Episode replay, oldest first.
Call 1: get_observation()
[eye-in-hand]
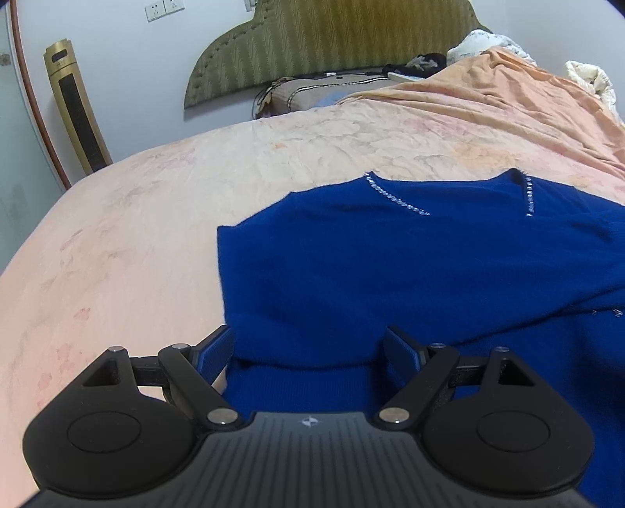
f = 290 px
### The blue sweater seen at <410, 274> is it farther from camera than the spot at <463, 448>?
Yes.

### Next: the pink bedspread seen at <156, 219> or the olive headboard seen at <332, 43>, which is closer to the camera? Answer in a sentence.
Comparing the pink bedspread seen at <156, 219> with the olive headboard seen at <332, 43>, the nearer to the camera is the pink bedspread.

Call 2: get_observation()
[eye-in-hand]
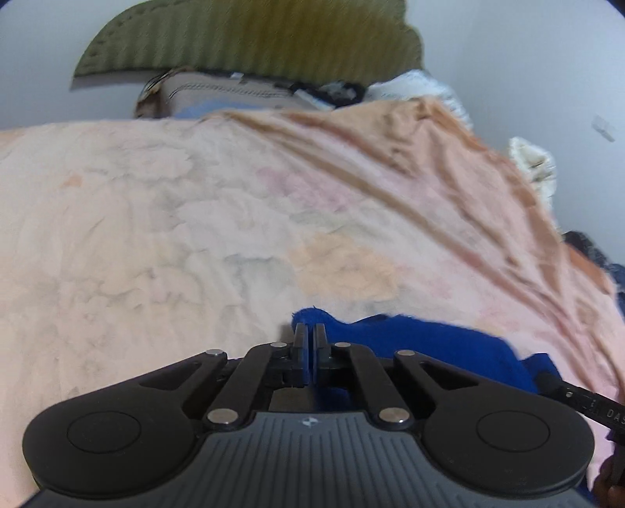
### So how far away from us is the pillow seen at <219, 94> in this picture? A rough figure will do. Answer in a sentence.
From where the picture was taken, the pillow seen at <219, 94> is about 725 mm away.

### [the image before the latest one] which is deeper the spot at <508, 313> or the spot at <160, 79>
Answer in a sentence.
Measured from the camera, the farther of the spot at <508, 313> and the spot at <160, 79> is the spot at <160, 79>.

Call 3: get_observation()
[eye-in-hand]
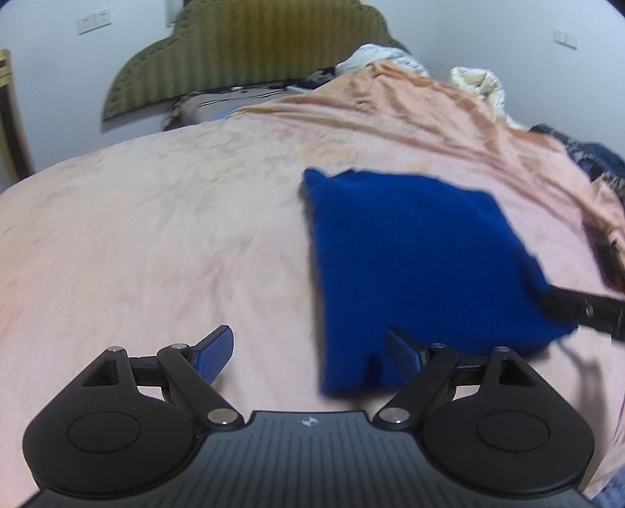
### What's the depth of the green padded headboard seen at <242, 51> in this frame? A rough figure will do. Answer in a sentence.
The distance from the camera to the green padded headboard seen at <242, 51> is 1198 mm.

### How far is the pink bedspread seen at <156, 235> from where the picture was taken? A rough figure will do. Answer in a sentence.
The pink bedspread seen at <156, 235> sits 298 mm from the camera.

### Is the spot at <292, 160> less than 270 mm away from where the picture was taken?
No.

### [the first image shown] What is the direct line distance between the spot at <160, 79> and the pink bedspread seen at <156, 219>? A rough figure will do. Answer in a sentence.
The estimated distance from the pink bedspread seen at <156, 219> to the spot at <160, 79> is 1124 mm.

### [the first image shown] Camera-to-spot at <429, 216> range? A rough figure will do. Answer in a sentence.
The spot at <429, 216> appears at a camera distance of 250 mm.

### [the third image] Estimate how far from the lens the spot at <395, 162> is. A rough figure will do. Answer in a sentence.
Relative to the camera, the spot at <395, 162> sits at a depth of 435 mm.

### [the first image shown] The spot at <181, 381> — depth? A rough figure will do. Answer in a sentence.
The distance from the camera to the spot at <181, 381> is 74 mm.

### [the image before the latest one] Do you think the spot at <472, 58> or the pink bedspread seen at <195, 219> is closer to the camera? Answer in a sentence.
For the spot at <472, 58> versus the pink bedspread seen at <195, 219>, closer to the camera is the pink bedspread seen at <195, 219>.

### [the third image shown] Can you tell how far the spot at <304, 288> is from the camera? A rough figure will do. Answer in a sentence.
The distance between the lens and the spot at <304, 288> is 244 mm.

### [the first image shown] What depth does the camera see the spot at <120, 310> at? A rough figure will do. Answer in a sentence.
The distance from the camera to the spot at <120, 310> is 222 mm.

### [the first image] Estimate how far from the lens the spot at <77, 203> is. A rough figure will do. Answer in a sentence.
The spot at <77, 203> appears at a camera distance of 445 mm.

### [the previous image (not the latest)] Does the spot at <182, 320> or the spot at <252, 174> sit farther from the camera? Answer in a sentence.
Between the spot at <182, 320> and the spot at <252, 174>, the greater distance from the camera belongs to the spot at <252, 174>.

